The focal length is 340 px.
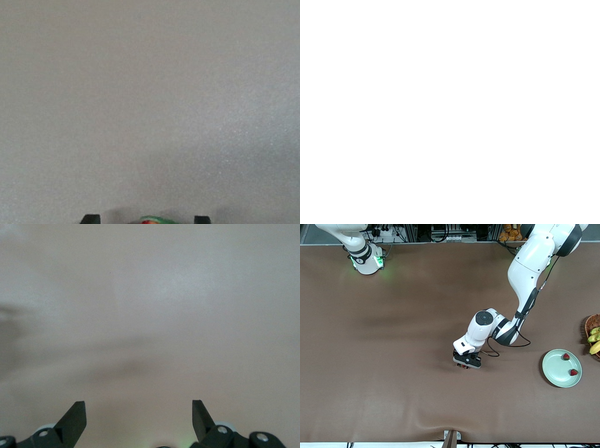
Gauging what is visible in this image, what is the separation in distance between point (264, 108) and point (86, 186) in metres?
0.11

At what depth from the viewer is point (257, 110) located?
18.7 centimetres

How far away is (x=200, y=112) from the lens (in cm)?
18.5

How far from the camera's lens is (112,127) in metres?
0.18

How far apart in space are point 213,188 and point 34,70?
0.12m

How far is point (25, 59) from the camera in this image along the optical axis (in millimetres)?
188

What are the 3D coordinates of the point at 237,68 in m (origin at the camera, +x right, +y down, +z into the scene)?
(0.051, -0.025, 0.193)

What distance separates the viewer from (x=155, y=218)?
0.16 meters

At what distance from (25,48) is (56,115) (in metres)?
0.04

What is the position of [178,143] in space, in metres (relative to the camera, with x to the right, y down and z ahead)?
(0.016, 0.017, 0.180)

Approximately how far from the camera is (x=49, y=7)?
0.20 meters

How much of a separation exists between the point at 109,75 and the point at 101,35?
25 millimetres

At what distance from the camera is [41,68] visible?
18.7cm

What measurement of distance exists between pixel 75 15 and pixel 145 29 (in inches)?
1.60

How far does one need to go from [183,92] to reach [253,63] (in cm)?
4.6

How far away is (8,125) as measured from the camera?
179 mm

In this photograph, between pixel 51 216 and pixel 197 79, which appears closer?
pixel 51 216

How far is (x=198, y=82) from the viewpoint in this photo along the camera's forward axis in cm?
18.9

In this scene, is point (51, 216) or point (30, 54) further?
point (30, 54)

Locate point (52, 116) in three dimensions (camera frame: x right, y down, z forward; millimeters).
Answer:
(-51, 2, 181)
